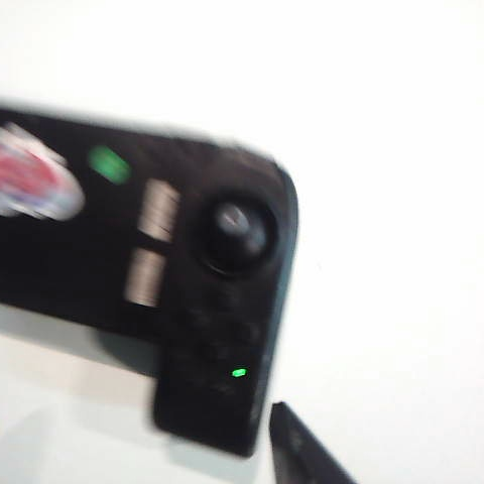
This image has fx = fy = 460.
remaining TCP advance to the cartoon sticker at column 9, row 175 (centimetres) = 11.6
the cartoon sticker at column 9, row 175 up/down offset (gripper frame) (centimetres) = up 0.4
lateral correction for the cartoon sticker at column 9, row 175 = left
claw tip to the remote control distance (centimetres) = 9.2
